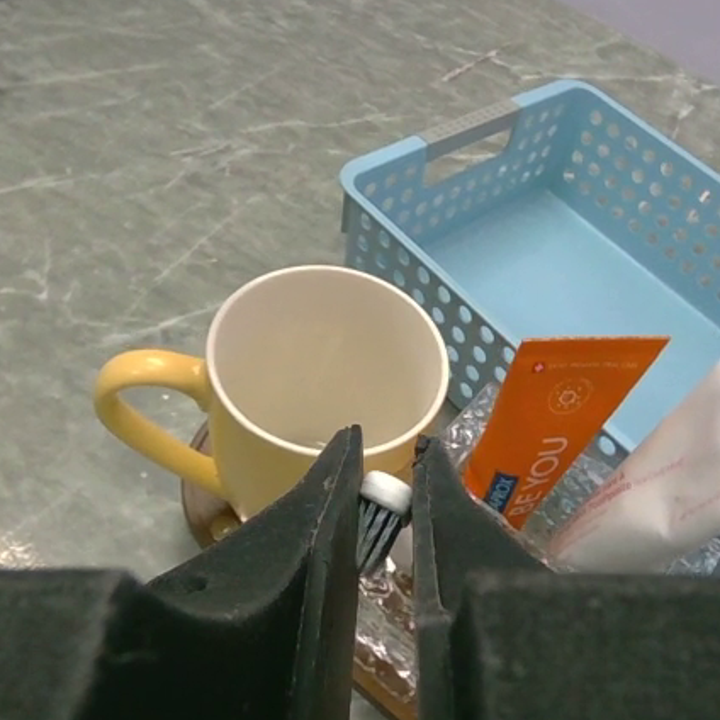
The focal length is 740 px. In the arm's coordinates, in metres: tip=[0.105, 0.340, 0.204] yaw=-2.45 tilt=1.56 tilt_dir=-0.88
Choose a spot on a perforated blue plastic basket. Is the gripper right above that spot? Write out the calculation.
Perforated blue plastic basket: pixel (586, 238)
Spot straight below the gripper: (335, 704)
Offset right in the picture: about 0.150 m
Offset up in the picture: about 0.307 m
Picture right, in the arm's axes = (cos(yaw), sin(yaw)) = (cos(-2.45), sin(-2.45)) = (-0.770, -0.638)
Picture up, in the arm's axes = (-sin(yaw), cos(yaw)) = (0.638, -0.770)
Move = offset right * picture right + offset up * picture up = 0.150 * (-0.770, -0.638) + 0.307 * (0.638, -0.770) = (0.080, -0.332) m
New position = tip + move = (0.105, 0.340) + (0.080, -0.332) = (0.185, 0.008) m
Length of the move = sqrt(0.080^2 + (-0.332)^2) = 0.342 m
Lined up (within 0.02 m)? 0.342 >= 0.02, so no
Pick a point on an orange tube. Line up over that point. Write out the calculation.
Orange tube: pixel (571, 379)
Spot straight below the gripper: (335, 704)
Offset right in the picture: about 0.055 m
Offset up in the picture: about 0.049 m
Picture right, in the arm's axes = (cos(yaw), sin(yaw)) = (cos(-2.45), sin(-2.45)) = (-0.770, -0.638)
Picture up, in the arm's axes = (-sin(yaw), cos(yaw)) = (0.638, -0.770)
Move = offset right * picture right + offset up * picture up = 0.055 * (-0.770, -0.638) + 0.049 * (0.638, -0.770) = (-0.011, -0.073) m
New position = tip + move = (0.105, 0.340) + (-0.011, -0.073) = (0.094, 0.267) m
Length of the move = sqrt((-0.011)^2 + (-0.073)^2) = 0.074 m
Lined up before moving (within 0.02 m)? 0.074 >= 0.02, so no
